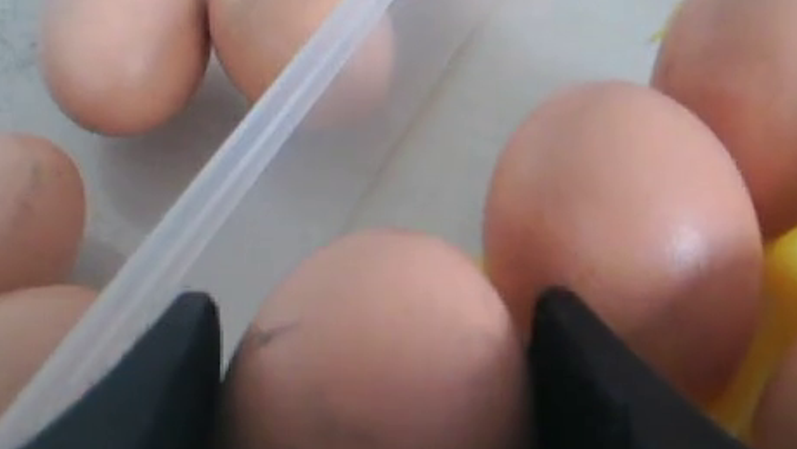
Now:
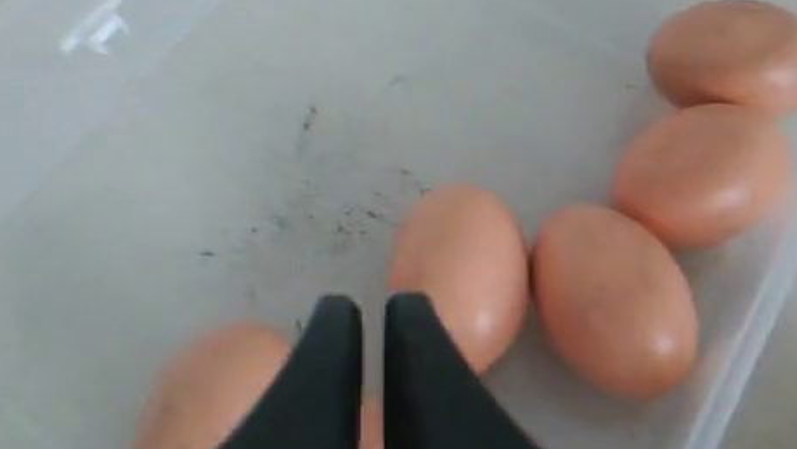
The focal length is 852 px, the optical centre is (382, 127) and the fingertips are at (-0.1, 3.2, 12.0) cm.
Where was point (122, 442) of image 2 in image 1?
out of view
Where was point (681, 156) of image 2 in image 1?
out of view
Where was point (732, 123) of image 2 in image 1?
out of view
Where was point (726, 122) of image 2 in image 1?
out of view
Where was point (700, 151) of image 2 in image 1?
out of view
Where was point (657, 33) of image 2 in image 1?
out of view
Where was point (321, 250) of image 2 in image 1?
[8, 66]
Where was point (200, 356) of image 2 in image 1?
out of view
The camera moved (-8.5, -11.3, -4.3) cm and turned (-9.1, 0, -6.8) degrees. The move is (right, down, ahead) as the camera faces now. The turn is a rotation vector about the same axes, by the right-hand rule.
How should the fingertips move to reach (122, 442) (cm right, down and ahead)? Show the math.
Match in image 1: out of view, so can't triangulate
Depth ~ 26.1 cm
Right of the camera = (x - centre x) * depth / focal length = (122 - 382) * 26.1 / 852 = -8.0 cm
Down from the camera = (y - centre y) * depth / focal length = (442 - 127) * 26.1 / 852 = 9.6 cm
From the fingertips = (right, down, depth) - fingertips = (-8.0, 9.6, 26.1) - (-0.1, 3.2, 12.0) = (-7.9, 6.4, 14.1) cm
Would closing now pinch that exact spot? no
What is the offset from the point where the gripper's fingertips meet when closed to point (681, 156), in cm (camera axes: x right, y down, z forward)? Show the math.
Match in image 1: out of view, so can't triangulate
Depth ~ 26.0 cm
Right of the camera = (x - centre x) * depth / focal length = (681 - 382) * 26.0 / 852 = 9.1 cm
Down from the camera = (y - centre y) * depth / focal length = (156 - 127) * 26.0 / 852 = 0.9 cm
From the fingertips = (right, down, depth) - fingertips = (9.1, 0.9, 26.0) - (-0.1, 3.2, 12.0) = (9.2, -2.3, 14.0) cm
Would closing now pinch that exact spot? no
